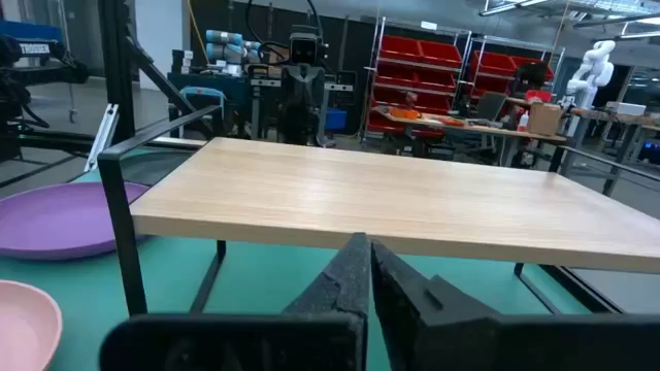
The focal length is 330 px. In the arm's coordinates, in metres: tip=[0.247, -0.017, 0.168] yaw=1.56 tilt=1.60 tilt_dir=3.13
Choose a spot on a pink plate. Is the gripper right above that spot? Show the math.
Pink plate: at (31, 314)
Where the gripper would land: (349, 321)
Error right in the picture ~ -0.242 m
Error up in the picture ~ 0.129 m
Picture right, in the arm's axes = (cos(yaw), sin(yaw)) = (cos(1.56), sin(1.56)) = (0.011, 1.000)
Picture up, in the arm's axes = (-sin(yaw), cos(yaw)) = (-1.000, 0.011)
Move = error right * picture right + error up * picture up = -0.242 * (0.011, 1.000) + 0.129 * (-1.000, 0.011) = (-0.132, -0.241) m
Target = tip + move = (0.247, -0.017) + (-0.132, -0.241) = (0.115, -0.258) m
Distance to move = sqrt((-0.132)**2 + (-0.241)**2) = 0.275 m
Lined up (within 0.02 m)? 0.275 >= 0.02, so no
